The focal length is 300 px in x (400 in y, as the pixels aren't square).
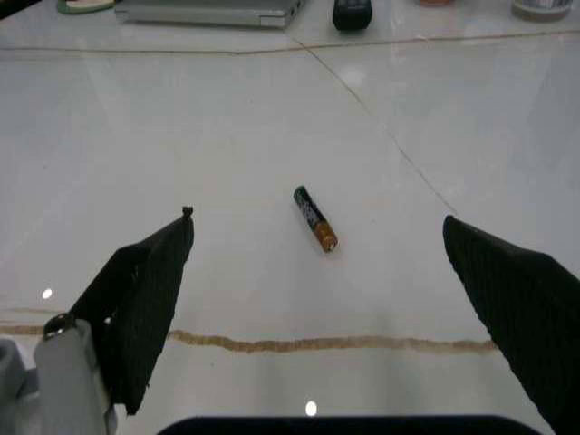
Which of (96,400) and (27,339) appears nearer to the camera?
(96,400)

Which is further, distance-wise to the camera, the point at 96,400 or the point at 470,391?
the point at 470,391

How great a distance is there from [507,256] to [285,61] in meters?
0.30

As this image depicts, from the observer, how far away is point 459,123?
0.796ft

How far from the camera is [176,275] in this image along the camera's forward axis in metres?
0.10

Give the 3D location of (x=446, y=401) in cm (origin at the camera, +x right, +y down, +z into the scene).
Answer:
(7.4, 6.4, 13.4)

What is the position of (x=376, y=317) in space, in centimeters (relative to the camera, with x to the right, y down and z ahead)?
(4.9, 4.1, 16.1)

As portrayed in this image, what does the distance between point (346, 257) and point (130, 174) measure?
0.20 m

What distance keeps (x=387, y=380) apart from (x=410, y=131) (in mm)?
161

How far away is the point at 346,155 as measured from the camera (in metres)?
0.24

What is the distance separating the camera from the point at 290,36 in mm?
374

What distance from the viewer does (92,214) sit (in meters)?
0.24

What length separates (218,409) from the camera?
144mm

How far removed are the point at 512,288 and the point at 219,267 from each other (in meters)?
0.15

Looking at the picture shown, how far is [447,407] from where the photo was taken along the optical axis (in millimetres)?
133

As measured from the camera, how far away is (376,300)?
16.6 centimetres

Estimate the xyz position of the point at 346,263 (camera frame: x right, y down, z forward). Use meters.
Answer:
(0.037, 0.021, 0.182)

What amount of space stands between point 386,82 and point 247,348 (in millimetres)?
233

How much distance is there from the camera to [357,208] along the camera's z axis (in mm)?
205

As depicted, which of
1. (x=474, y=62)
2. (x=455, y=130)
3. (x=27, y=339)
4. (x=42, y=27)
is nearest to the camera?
(x=27, y=339)

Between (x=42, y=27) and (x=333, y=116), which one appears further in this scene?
(x=42, y=27)

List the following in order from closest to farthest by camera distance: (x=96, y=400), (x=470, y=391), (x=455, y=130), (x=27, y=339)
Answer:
(x=96, y=400), (x=470, y=391), (x=27, y=339), (x=455, y=130)

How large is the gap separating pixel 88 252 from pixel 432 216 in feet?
0.80
